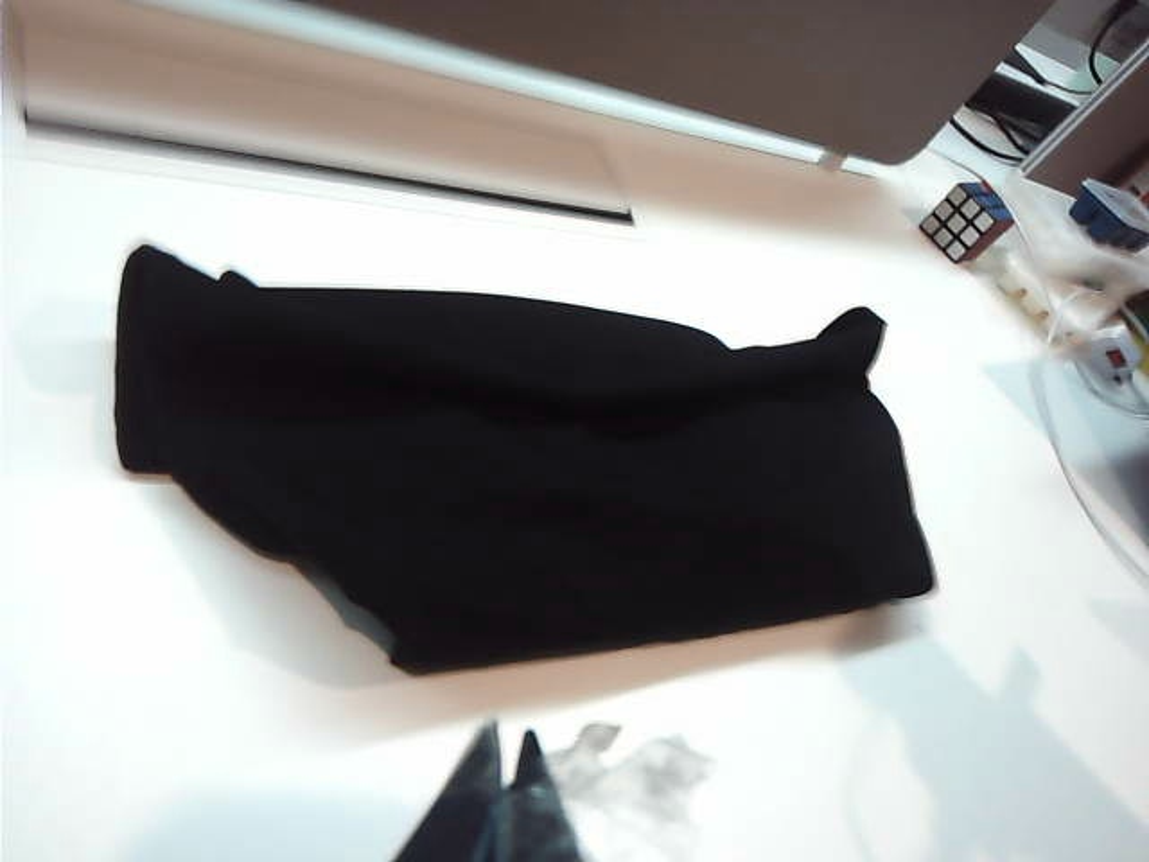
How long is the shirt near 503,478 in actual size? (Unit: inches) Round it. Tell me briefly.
The estimated length of the shirt near 503,478 is 17 in.

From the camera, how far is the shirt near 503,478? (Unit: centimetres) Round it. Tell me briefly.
The distance from the camera to the shirt near 503,478 is 36 cm.

